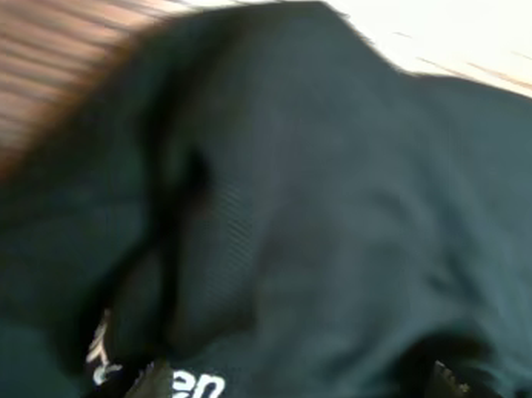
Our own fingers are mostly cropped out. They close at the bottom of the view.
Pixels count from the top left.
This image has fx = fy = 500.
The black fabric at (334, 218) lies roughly 6cm from the fingertips.
